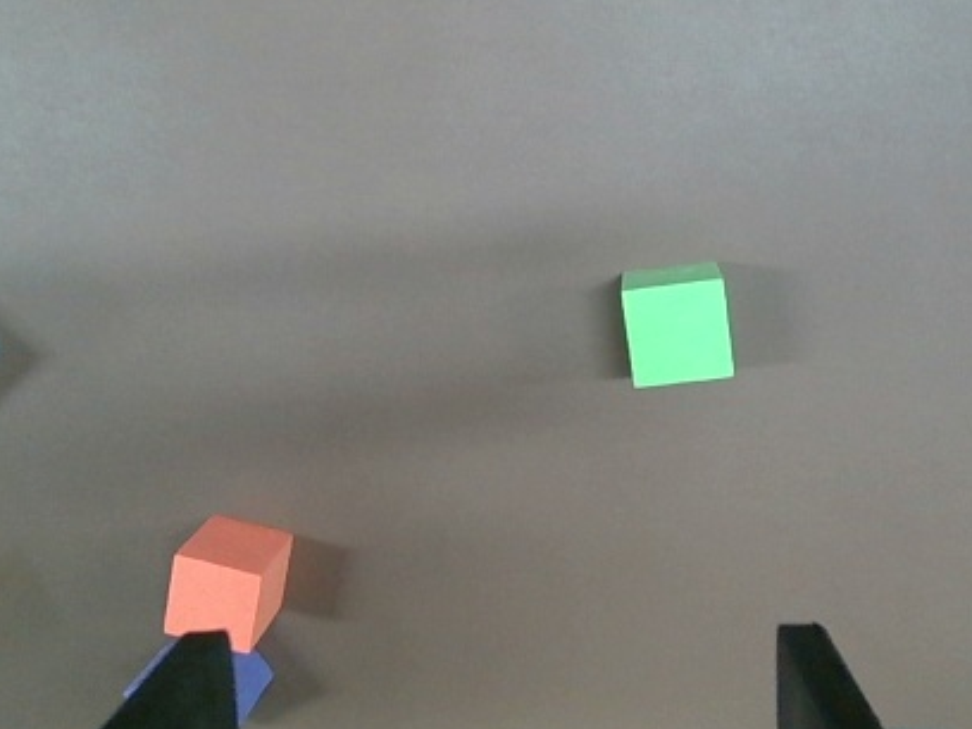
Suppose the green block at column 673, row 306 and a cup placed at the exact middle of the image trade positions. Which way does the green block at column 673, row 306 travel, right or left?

left

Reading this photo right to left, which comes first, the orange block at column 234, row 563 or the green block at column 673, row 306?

the green block

